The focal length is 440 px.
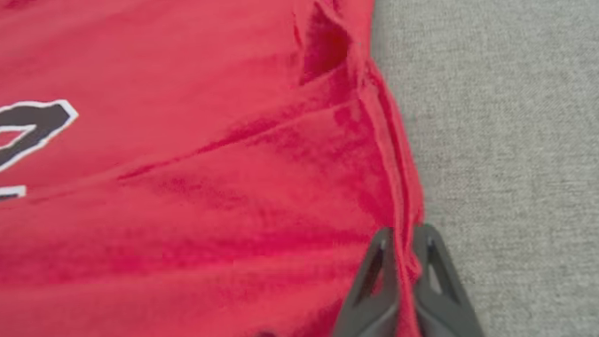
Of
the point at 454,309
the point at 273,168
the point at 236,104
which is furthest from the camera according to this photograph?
the point at 236,104

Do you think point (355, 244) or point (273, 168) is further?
point (273, 168)

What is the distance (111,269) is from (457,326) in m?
0.101

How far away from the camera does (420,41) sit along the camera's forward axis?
6.80 inches

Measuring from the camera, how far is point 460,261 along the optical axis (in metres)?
0.109

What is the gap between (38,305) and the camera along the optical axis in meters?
0.130

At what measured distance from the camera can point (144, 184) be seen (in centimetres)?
14.5

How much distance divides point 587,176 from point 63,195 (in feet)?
0.522

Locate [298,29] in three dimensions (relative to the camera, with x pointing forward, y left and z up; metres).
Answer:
(0.179, -0.001, 0.054)

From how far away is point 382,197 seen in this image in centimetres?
11.9

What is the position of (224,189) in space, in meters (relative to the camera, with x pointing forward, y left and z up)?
(0.138, 0.021, -0.007)

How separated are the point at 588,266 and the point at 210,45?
0.548 feet

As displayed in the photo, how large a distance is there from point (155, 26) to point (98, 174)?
0.312ft

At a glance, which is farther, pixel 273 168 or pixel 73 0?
pixel 73 0

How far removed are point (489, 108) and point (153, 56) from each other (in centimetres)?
14.2

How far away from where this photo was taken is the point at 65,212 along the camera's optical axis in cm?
14.5

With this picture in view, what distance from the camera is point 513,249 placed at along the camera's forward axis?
0.350 ft

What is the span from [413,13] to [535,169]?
97 mm

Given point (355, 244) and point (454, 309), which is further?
point (355, 244)

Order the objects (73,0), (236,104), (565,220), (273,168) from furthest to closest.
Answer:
(73,0) > (236,104) > (273,168) > (565,220)

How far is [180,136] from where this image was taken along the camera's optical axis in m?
0.162

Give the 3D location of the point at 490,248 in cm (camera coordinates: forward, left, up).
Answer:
(10.8, -5.0, -2.1)

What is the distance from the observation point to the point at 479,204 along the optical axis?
0.118m
